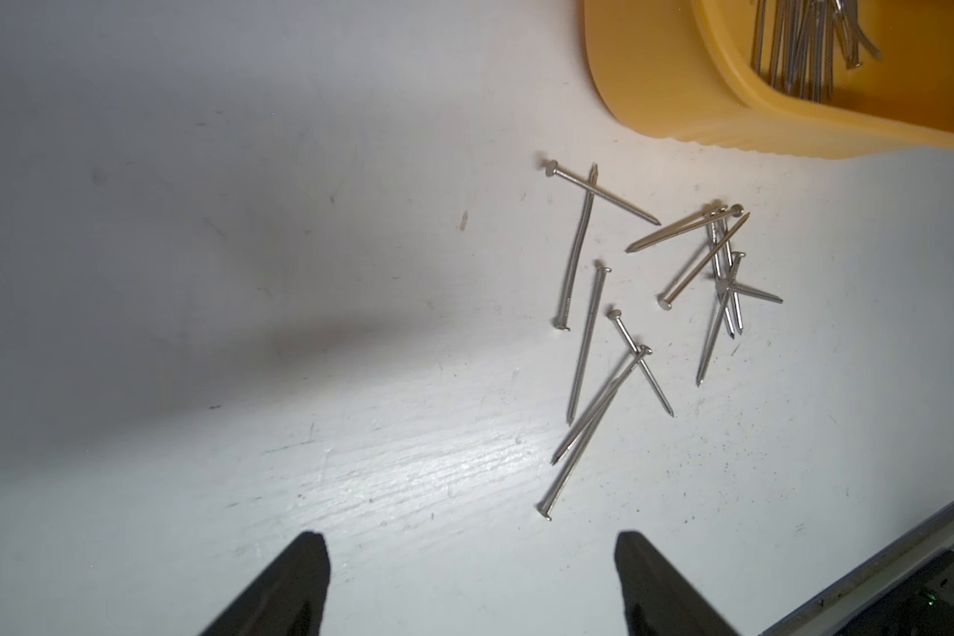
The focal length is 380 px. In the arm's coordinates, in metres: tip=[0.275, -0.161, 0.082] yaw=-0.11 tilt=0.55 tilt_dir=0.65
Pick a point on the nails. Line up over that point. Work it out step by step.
Nails: pixel (586, 344)
Spot straight below the gripper: (406, 445)
Offset right in the picture ≈ 0.090 m
Offset up in the picture ≈ 0.035 m
Picture right, in the arm's axes = (cos(yaw), sin(yaw)) = (cos(-0.11), sin(-0.11)) = (0.994, -0.110)
Picture up, in the arm's axes = (-sin(yaw), cos(yaw)) = (0.110, 0.994)
Move = offset right * picture right + offset up * picture up = 0.090 * (0.994, -0.110) + 0.035 * (0.110, 0.994) = (0.093, 0.025) m
Goal = tip + move = (0.275, -0.161) + (0.093, 0.025) = (0.368, -0.136) m
Length of the move = sqrt(0.093^2 + 0.025^2) = 0.096 m
Lined up already (within 0.02 m)? 0.096 >= 0.02, so no
